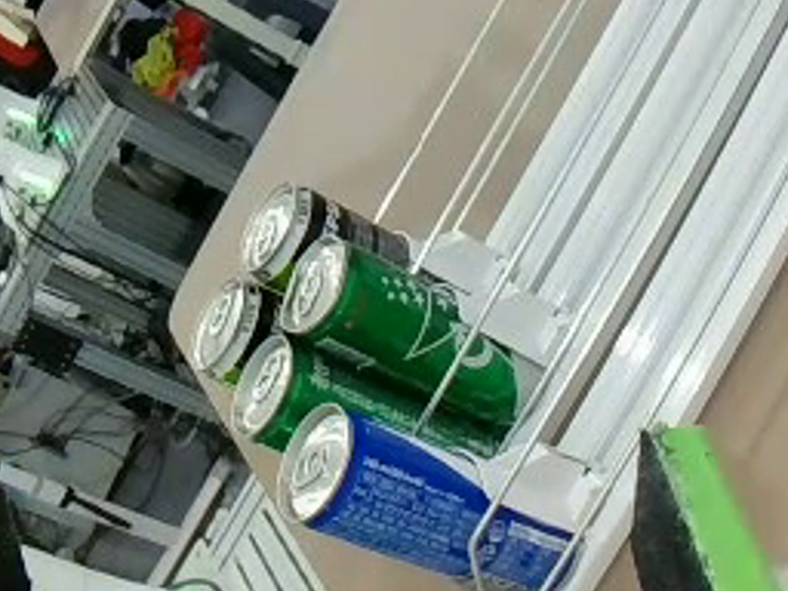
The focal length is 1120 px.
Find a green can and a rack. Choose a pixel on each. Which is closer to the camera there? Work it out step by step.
Green can: at (355, 303), depth ≈ 50.1 cm
Rack: at (623, 266), depth ≈ 55.7 cm
Depths: 50.1 < 55.7
Answer: green can
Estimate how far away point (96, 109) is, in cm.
271.4
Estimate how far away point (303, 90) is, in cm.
107.0
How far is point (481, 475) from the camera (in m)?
0.495
